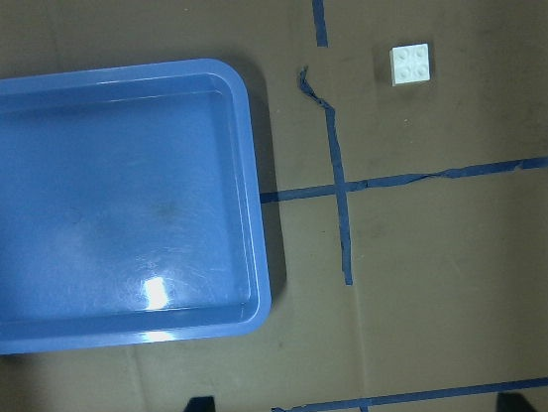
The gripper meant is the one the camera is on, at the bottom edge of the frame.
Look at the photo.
How long is a straight line from the fingertips to the blue tray near (133, 240)?
Approximately 38.0 cm.
